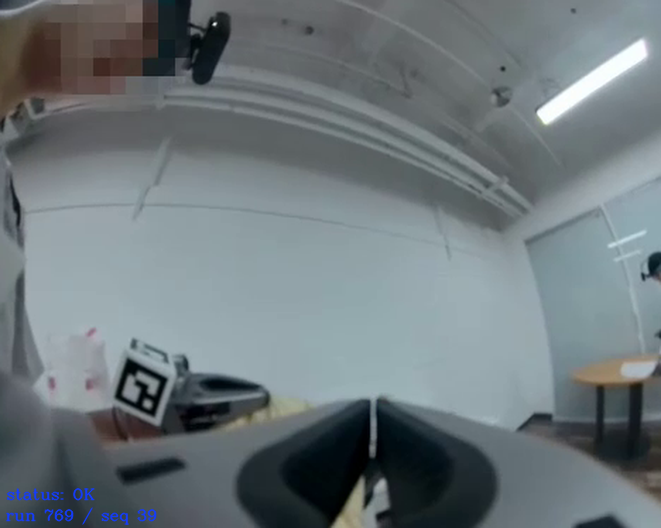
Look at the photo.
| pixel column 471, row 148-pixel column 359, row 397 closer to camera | pixel column 359, row 397 |
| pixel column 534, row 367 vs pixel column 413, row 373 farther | pixel column 534, row 367 |
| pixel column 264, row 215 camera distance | 1.5 m |
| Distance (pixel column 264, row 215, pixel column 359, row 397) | 1.3 m |
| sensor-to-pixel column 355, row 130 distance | 1.5 m |
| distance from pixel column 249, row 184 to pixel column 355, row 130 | 0.9 m |
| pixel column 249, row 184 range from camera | 1.5 m |
